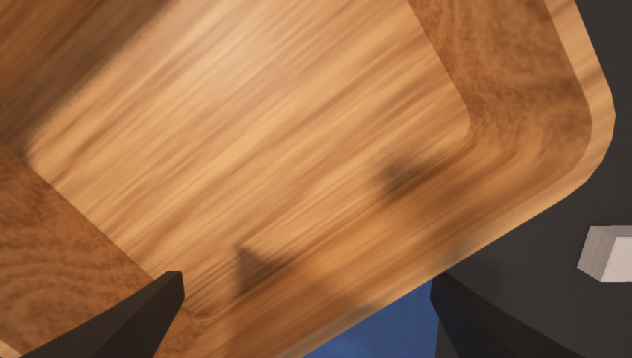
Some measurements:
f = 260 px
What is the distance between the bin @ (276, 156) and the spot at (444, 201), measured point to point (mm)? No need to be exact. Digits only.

83

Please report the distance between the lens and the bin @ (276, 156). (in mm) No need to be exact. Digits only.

138

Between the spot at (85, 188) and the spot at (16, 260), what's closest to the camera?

spot at (16, 260)

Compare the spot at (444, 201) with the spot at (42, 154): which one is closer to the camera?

spot at (444, 201)

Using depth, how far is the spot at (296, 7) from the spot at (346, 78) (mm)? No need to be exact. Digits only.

39

